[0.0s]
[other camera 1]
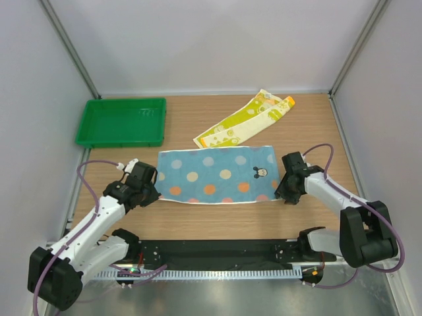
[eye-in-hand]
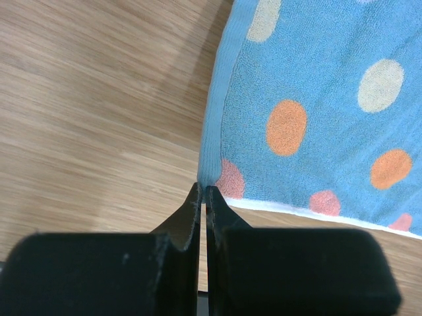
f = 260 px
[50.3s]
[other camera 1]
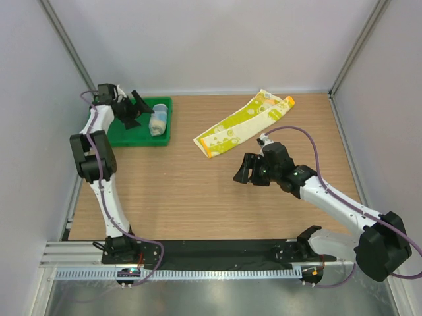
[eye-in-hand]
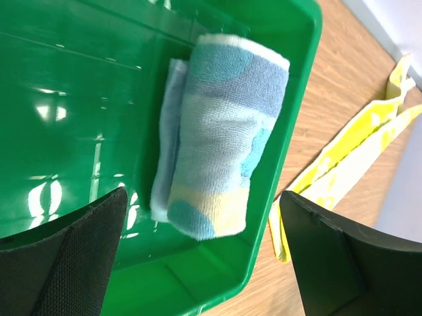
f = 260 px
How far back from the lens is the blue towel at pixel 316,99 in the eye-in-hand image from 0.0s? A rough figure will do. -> 21 cm
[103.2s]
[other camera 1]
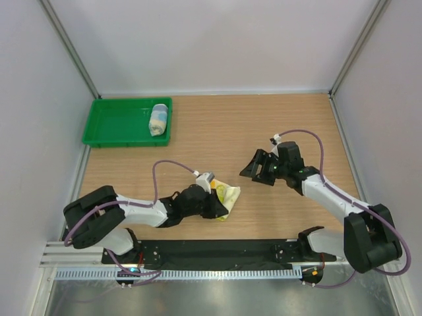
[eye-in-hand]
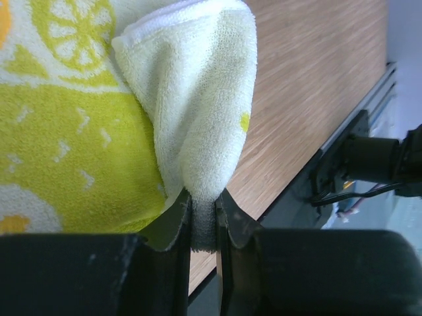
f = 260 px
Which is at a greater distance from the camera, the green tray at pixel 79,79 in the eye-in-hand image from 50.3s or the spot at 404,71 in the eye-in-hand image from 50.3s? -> The spot at 404,71 in the eye-in-hand image from 50.3s
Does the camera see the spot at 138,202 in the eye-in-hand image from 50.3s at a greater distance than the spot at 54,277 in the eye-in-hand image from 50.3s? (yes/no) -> Yes
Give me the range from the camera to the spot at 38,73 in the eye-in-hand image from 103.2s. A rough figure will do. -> 10 cm
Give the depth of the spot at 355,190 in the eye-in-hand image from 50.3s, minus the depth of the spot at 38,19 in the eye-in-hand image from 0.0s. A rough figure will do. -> 42 cm
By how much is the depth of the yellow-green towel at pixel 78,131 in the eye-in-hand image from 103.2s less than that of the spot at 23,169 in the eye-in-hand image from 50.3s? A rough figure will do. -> 3 cm
